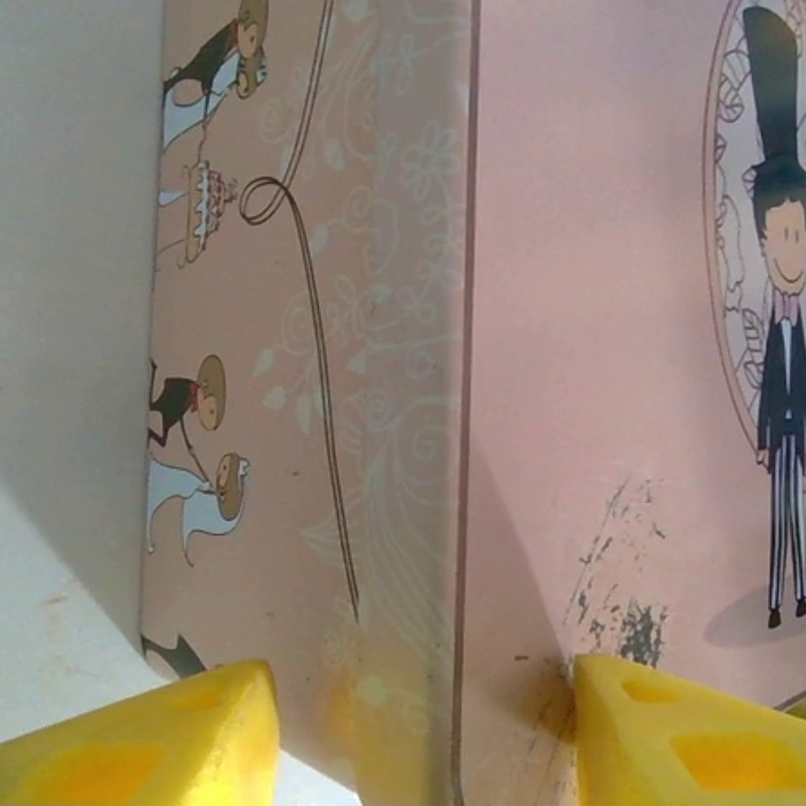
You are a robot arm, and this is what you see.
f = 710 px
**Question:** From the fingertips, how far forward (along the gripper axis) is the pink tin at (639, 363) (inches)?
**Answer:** 1.3 in

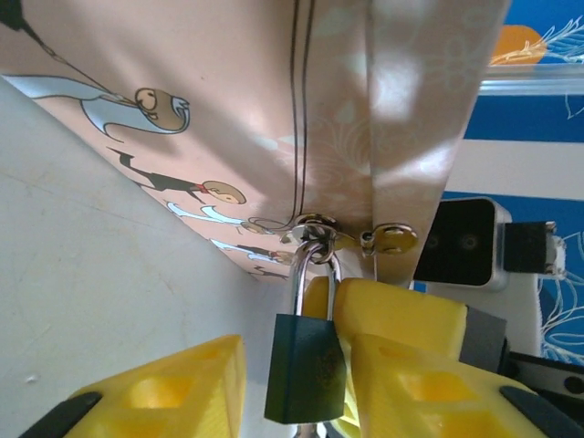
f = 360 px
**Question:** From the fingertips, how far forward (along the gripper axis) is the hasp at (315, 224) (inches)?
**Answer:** 0.9 in

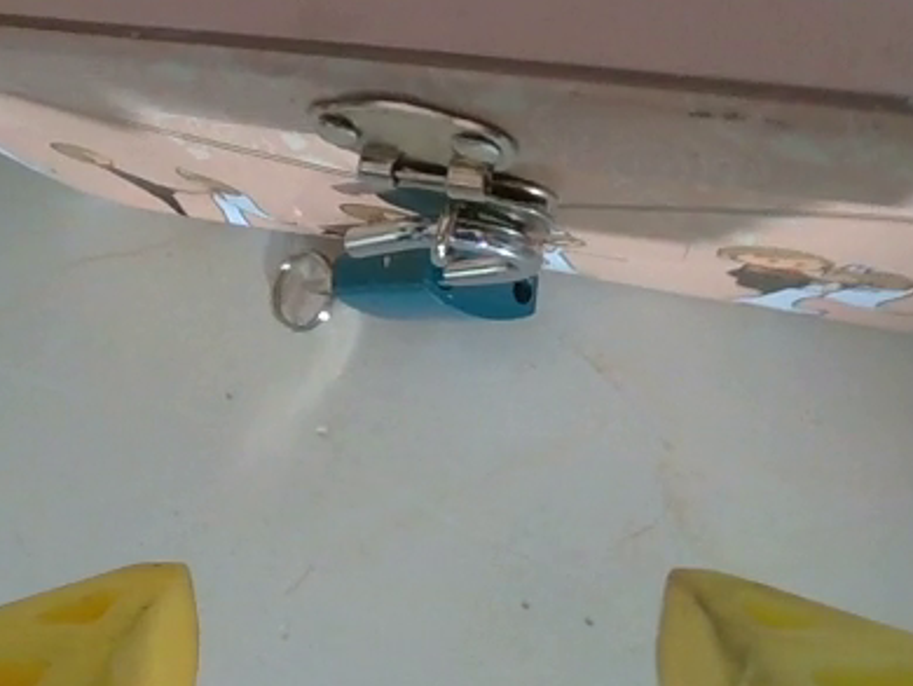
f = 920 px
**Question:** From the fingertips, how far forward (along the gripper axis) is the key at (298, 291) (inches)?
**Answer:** 3.7 in

